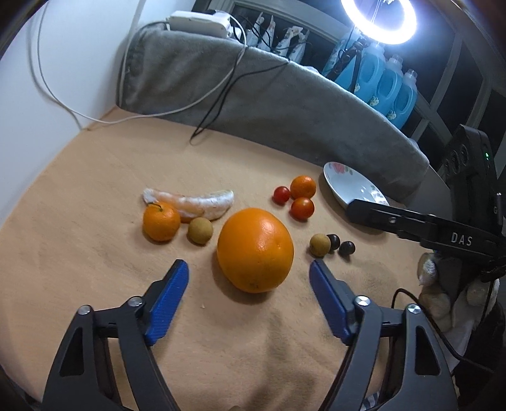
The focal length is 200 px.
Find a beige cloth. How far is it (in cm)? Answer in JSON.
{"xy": [274, 361], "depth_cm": 12.2}
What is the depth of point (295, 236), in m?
0.24
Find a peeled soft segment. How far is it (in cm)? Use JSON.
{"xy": [211, 206], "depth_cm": 20.4}
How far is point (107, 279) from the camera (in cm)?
12.3
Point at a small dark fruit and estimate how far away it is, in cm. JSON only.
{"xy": [334, 240], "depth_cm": 23.2}
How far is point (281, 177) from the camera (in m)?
0.33
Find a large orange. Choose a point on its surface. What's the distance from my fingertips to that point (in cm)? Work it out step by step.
Where the fingertips would meet: at (248, 260), depth: about 13.1 cm
Large orange: at (255, 244), depth: about 13.6 cm
Ahead = object depth - fingertip depth = 13.6 - 13.1 = 0.5 cm
Right of the fingertips: about 0.5 cm
Down from the fingertips: about -1.0 cm
Total distance = sqrt(ahead^2 + right^2 + down^2) = sqrt(0.5^2 + 0.5^2 + (-1.0)^2) = 1.2 cm
